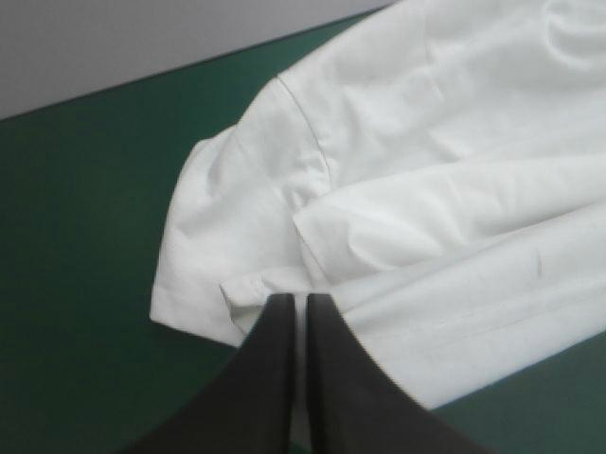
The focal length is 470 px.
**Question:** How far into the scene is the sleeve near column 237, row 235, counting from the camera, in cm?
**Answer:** 29.2 centimetres.

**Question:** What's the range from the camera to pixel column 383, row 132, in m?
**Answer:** 0.293 metres.

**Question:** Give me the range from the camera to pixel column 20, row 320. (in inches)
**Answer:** 13.3 inches.

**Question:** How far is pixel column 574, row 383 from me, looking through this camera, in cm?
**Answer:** 28.0 centimetres.

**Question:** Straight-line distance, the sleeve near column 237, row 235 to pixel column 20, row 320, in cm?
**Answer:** 17.8 centimetres.

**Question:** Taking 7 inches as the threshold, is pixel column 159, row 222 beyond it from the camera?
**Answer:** Yes.

